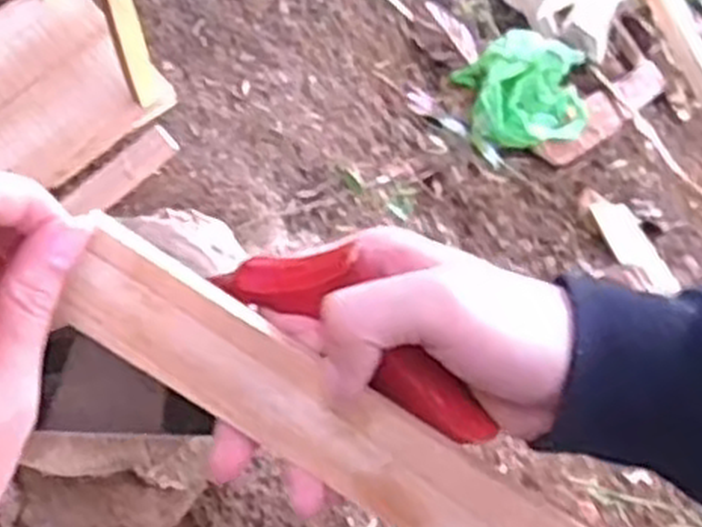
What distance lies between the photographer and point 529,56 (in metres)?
1.134

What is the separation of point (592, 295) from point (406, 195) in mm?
636

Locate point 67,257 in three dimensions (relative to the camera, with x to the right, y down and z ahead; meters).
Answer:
(-0.091, -0.002, 0.281)

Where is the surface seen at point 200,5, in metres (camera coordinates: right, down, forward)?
(-0.163, -0.280, 0.954)

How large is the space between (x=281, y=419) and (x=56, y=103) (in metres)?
0.608

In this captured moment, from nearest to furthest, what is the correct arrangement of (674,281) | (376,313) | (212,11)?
1. (376,313)
2. (212,11)
3. (674,281)

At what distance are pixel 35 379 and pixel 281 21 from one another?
779 millimetres

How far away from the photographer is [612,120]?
1.220 m

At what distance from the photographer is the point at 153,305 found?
0.301 meters

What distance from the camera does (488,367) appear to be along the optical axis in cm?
29.8

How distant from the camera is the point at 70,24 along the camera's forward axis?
2.853 ft

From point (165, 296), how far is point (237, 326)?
0.026 meters

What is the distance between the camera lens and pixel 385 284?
0.290m

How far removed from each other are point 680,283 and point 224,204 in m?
0.525

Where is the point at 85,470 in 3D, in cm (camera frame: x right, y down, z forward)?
(-16.6, 13.0, 56.0)

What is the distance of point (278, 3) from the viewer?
0.994m

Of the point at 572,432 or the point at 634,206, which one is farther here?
the point at 634,206

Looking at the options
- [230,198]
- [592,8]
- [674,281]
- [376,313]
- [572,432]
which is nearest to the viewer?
[376,313]

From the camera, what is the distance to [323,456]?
1.075 feet

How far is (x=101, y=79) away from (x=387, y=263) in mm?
601

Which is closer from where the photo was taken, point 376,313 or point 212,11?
point 376,313

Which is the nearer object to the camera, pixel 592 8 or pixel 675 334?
pixel 675 334

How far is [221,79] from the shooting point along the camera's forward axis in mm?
918
